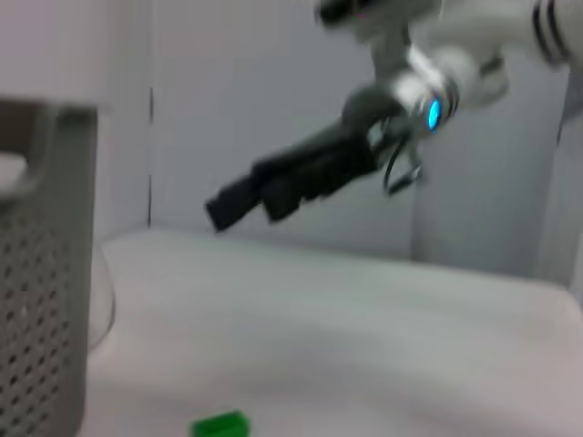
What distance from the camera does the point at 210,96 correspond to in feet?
2.639

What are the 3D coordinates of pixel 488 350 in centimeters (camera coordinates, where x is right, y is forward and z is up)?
(17.6, 48.6, -11.2)

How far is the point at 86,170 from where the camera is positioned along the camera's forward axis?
0.920ft

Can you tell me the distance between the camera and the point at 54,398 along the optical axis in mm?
280

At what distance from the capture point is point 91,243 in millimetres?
301

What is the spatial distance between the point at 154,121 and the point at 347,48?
30.0cm

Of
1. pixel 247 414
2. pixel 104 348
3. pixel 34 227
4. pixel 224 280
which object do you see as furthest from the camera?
pixel 224 280

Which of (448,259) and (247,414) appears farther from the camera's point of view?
(448,259)

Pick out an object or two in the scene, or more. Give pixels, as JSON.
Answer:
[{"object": "green block", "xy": [219, 424]}]

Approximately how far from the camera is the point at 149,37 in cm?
79.6

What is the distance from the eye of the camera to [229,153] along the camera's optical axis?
81.3 cm

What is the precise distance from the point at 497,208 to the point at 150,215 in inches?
19.89

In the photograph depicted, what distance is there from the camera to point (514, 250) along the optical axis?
774 mm

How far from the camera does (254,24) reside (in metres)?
0.777

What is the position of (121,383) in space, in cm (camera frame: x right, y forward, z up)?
(-11.4, 38.8, -11.2)

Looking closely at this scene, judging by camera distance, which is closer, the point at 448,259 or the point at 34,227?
the point at 34,227

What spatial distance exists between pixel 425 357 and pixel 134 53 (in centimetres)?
56.0

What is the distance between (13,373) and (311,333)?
28.8 centimetres
